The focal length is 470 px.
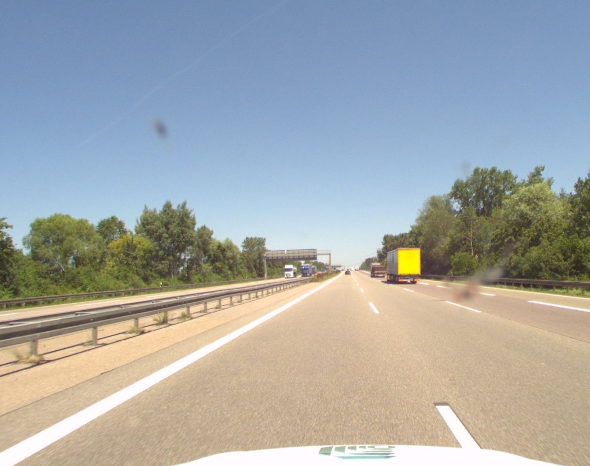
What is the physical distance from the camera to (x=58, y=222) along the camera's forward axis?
3208 inches

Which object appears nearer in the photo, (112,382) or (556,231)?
(112,382)

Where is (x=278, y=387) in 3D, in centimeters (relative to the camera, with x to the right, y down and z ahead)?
(-18, 201, 612)

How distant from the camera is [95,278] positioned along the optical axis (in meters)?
55.4

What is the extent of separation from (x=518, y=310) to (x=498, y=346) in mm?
8695

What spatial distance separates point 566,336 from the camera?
9.58 meters

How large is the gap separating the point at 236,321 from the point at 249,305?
6.93 meters

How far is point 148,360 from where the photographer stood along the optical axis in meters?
8.48

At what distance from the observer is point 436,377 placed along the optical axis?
6321 mm

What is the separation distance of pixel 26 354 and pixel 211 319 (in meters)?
6.21

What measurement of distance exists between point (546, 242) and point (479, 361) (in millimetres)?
37111

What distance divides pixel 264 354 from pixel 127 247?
59395 mm

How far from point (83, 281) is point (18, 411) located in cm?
5138

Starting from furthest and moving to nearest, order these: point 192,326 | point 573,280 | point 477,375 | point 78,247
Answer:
point 78,247 > point 573,280 > point 192,326 > point 477,375

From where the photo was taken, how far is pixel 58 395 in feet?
20.9

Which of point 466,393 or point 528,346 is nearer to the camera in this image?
point 466,393

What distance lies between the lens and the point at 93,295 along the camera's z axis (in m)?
47.9

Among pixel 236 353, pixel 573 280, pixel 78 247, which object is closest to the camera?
pixel 236 353

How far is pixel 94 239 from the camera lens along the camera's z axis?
8478 cm

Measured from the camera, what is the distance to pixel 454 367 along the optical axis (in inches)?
275

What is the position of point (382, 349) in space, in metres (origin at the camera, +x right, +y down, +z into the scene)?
(1.72, 2.23, 8.81)

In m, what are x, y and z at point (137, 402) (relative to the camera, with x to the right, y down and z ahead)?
(-1.83, 2.00, 5.75)

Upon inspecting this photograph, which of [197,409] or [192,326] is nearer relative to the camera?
[197,409]
